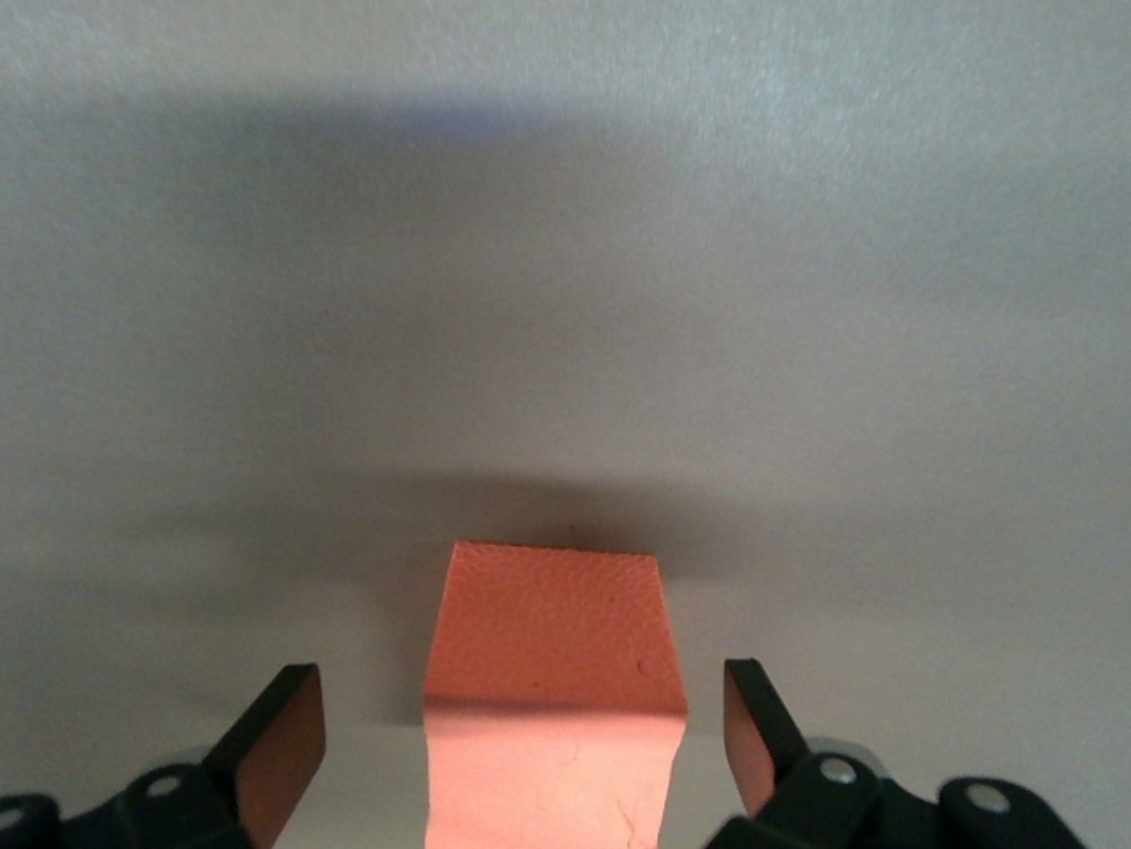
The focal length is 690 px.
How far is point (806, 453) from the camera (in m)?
0.187
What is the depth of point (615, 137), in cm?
15.6
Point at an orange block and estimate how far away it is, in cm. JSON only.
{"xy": [555, 703], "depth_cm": 14.0}
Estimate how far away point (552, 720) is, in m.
0.139
